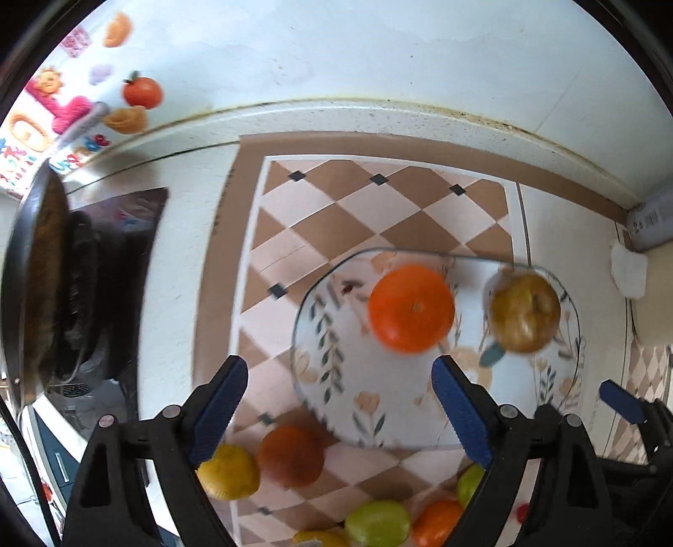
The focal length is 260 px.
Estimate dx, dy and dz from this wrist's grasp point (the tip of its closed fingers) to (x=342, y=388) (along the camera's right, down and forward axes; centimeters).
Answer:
(0.3, 5.0, 7.0)

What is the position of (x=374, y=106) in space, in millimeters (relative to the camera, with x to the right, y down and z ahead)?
(36, -179, 211)

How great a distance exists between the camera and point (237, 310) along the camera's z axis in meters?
0.228

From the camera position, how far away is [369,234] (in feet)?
0.763

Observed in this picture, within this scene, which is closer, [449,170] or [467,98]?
[467,98]

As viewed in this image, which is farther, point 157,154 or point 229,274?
point 157,154

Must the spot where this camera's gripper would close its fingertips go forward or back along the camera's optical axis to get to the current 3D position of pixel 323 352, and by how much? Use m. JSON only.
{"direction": "forward", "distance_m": 0.072}

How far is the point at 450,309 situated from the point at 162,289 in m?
0.282

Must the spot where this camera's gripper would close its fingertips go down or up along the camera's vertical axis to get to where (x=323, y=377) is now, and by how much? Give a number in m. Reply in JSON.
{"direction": "down", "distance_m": 0.039}

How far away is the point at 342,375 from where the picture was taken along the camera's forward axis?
203 millimetres

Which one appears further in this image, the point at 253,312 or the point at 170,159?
the point at 170,159

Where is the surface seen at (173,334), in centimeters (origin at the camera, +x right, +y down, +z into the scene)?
(-17.6, 5.2, 22.9)

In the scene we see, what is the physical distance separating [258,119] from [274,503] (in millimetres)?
412

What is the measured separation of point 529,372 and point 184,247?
382mm

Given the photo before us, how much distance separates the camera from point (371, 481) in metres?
0.192

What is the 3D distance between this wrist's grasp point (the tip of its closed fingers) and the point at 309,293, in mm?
75

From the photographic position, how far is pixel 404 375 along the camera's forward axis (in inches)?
7.95

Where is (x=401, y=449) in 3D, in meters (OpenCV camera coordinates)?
(0.057, 0.150, 0.197)

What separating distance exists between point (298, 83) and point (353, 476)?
38.2cm

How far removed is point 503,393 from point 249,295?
25.7 centimetres

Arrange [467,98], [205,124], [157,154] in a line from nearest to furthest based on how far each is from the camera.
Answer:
[467,98] → [205,124] → [157,154]

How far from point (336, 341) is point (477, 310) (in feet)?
0.419

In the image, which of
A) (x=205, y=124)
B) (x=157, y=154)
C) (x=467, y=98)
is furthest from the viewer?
(x=157, y=154)

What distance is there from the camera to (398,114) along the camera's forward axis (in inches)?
8.45

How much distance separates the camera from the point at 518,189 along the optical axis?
232mm

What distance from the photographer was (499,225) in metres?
0.226

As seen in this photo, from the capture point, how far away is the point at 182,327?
22.9 cm
